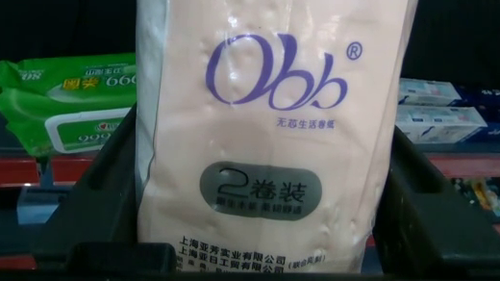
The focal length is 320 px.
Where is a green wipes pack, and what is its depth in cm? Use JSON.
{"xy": [64, 97], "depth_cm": 29.1}
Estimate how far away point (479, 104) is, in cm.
53.1
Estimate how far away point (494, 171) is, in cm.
55.5
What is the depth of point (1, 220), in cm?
66.4
